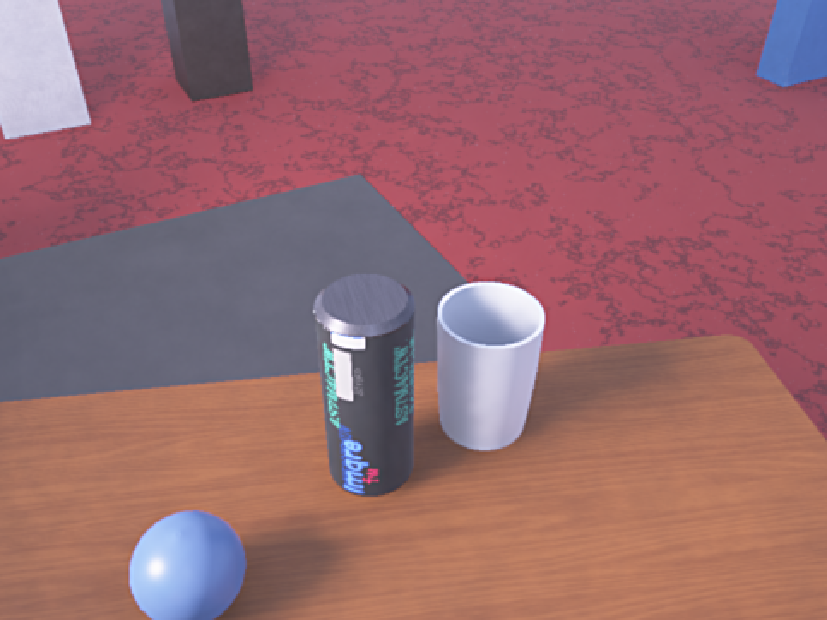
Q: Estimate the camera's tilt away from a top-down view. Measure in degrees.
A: 52
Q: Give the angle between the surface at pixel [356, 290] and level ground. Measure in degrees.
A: 0
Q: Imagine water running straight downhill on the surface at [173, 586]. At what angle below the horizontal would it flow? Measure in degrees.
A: 51
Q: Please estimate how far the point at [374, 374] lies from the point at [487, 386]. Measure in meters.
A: 0.09
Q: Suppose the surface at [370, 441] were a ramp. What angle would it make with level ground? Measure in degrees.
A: 90
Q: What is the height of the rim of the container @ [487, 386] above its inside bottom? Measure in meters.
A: 0.09
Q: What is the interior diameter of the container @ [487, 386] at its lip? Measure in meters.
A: 0.06
